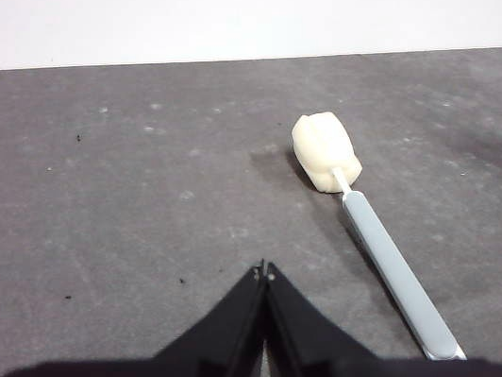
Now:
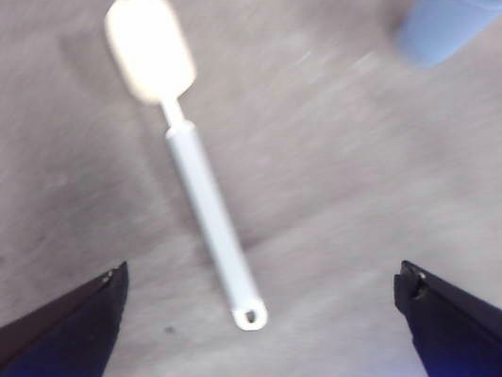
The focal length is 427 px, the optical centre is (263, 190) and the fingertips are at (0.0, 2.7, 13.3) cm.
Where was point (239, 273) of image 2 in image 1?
[432, 316]
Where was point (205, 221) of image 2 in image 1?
[383, 267]
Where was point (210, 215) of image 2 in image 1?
[389, 262]
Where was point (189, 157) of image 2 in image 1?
[361, 213]
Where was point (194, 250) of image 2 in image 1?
[372, 298]
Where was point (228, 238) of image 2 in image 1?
[412, 282]
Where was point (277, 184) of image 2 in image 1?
[458, 256]
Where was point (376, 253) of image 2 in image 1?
out of view
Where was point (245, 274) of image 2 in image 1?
[439, 318]
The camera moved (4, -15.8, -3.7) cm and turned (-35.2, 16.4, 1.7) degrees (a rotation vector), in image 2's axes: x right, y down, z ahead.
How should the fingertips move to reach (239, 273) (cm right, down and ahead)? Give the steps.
Match in image 1: (432, 316)
Lens distortion: small
Corrected for the turn = (432, 316) rotated by (35.2, -16.4, -1.7) degrees = (299, 41)
Parallax in y = 41 - 273 = -232 px
Pixels from centre = 41 - 190 = -149 px
Depth = (focal length * move down - pixels from centre * move ahead) / parallax = (427 * (-15.8) - (-149) * (-3.7)) / (-232) = (-6746.6 - 551.3) / (-232) = -7297.9 / (-232) = 31.5 cm
Right of the camera = (x - centre x) * depth / focal length = (239 - 263) * 31.5 / 427 = -1.8 cm
Down from the camera = (y - centre y) * depth / focal length = (273 - 190) * 31.5 / 427 = 6.1 cm
From the fingertips = (right, down, depth) - fingertips = (-1.8, 6.1, 31.5) - (0.0, 2.7, 13.3) = (-1.8, 3.4, 18.2) cm
Between the fingers? no
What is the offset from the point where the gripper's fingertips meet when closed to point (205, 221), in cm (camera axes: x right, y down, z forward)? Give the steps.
Match in image 1: (383, 267)
Lens distortion: small
Corrected for the turn = (383, 267) rotated by (35.2, -16.4, -1.7) degrees = (257, -11)
Parallax in y = -11 - 221 = -232 px
Pixels from centre = -11 - 190 = -201 px
Depth = (focal length * move down - pixels from centre * move ahead) / parallax = (427 * (-15.8) - (-201) * (-3.7)) / (-232) = (-6746.6 - 743.7) / (-232) = -7490.3 / (-232) = 32.3 cm
Right of the camera = (x - centre x) * depth / focal length = (205 - 263) * 32.3 / 427 = -4.4 cm
Down from the camera = (y - centre y) * depth / focal length = (221 - 190) * 32.3 / 427 = 2.3 cm
From the fingertips = (right, down, depth) - fingertips = (-4.4, 2.3, 32.3) - (0.0, 2.7, 13.3) = (-4.4, -0.4, 19.0) cm
Between the fingers? no
